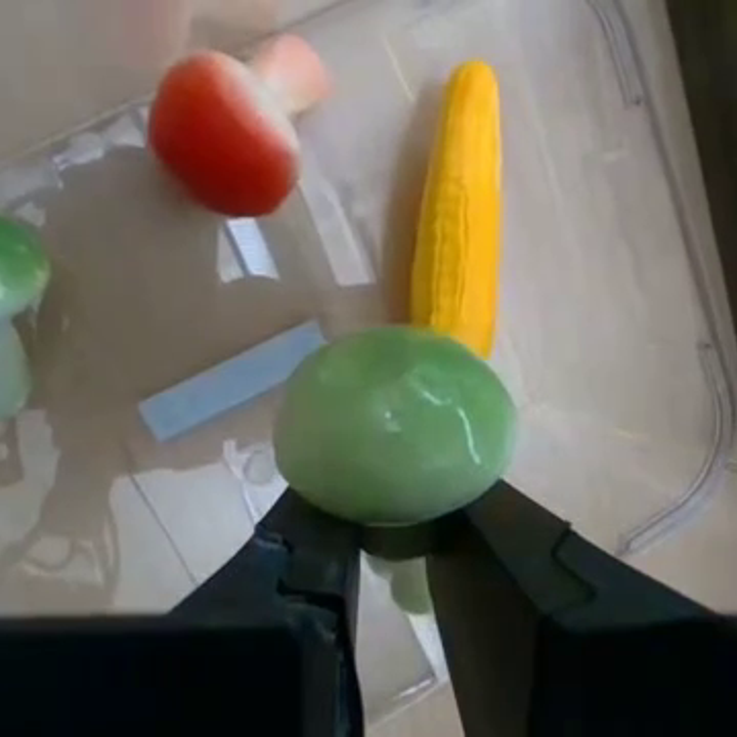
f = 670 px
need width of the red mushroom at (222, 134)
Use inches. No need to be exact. about 1 inch
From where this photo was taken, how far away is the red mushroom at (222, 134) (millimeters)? about 102 millimeters
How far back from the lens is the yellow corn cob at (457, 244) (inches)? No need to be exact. about 5 inches
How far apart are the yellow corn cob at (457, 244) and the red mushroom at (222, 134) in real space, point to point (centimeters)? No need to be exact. about 5 centimeters
